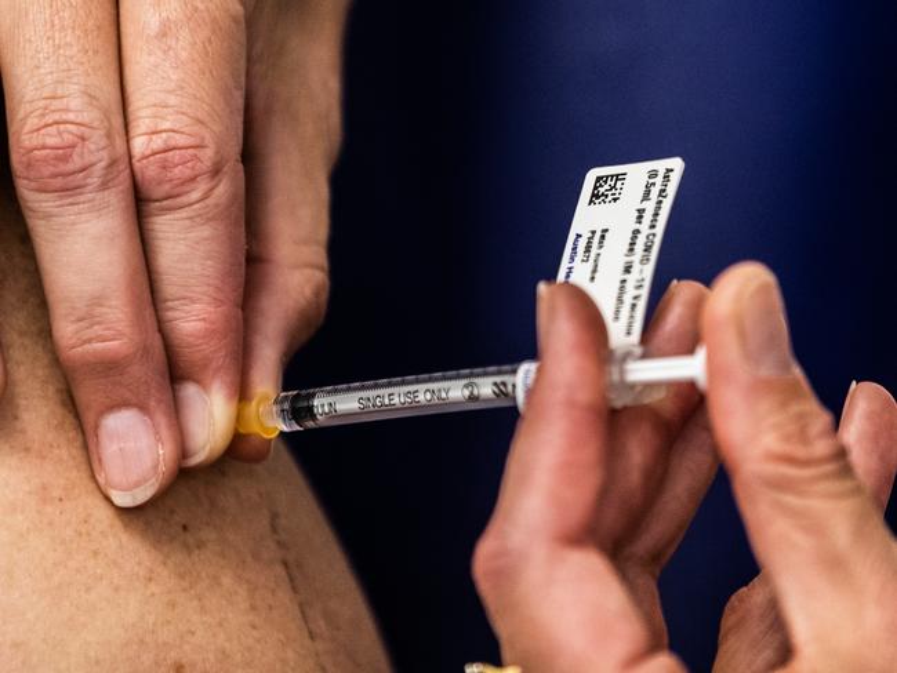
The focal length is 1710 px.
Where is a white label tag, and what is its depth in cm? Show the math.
Position in the image: (620, 240)
Edge pixels: (610, 346), (635, 164)
Apparent size = sqrt((635 - 610)^2 + (346 - 164)^2) = 184 px
Actual size: about 3.7 cm
Depth = focal length * actual size / apparent size = 1710 * 3.7 / 184 = 34.4 cm
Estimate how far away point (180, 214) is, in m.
0.38
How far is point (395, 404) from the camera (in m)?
0.38
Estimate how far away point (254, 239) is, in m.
0.42
